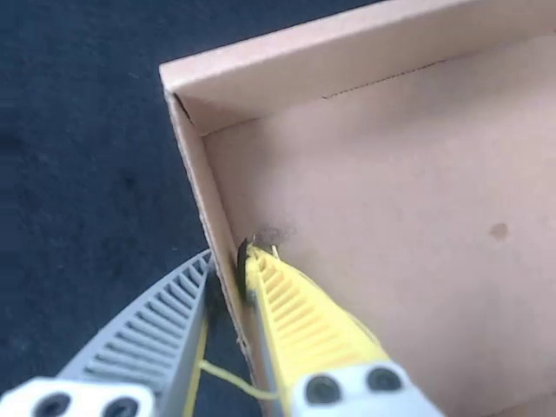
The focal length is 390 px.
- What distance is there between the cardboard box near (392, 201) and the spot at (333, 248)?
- Roughly 3 cm
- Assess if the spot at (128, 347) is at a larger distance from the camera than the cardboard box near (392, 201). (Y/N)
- N
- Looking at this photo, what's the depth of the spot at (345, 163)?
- Roughly 17 cm
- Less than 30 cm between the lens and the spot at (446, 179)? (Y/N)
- Y
